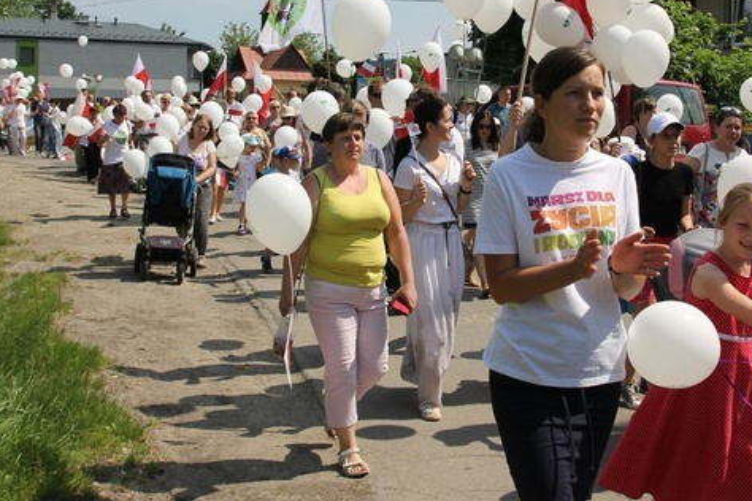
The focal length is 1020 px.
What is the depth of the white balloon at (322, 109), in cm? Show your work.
Edge pixels: (330, 93), (305, 125)
Physical span ≈ 31.1 cm
Span in the image = sqrt((330 - 305)^2 + (125 - 93)^2) = 41 px
Distance = focal length * physical span / span in the image = 1020 * 31.1 / 41 = 773.7 cm
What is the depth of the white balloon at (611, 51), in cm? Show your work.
Edge pixels: (619, 24), (607, 71)
Physical span ≈ 27.3 cm
Span in the image = sqrt((619 - 607)^2 + (71 - 24)^2) = 49 px
Distance = focal length * physical span / span in the image = 1020 * 27.3 / 49 = 568.3 cm
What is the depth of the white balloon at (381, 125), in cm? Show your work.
Edge pixels: (380, 108), (380, 148)
Physical span ≈ 30.9 cm
Span in the image = 148 - 108 = 40 px
Distance = focal length * physical span / span in the image = 1020 * 30.9 / 40 = 788.0 cm
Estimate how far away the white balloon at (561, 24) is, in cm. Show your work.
Edge pixels: (535, 29), (585, 29)
Physical span ≈ 28.5 cm
Span in the image = 585 - 535 = 50 px
Distance = focal length * physical span / span in the image = 1020 * 28.5 / 50 = 581.4 cm
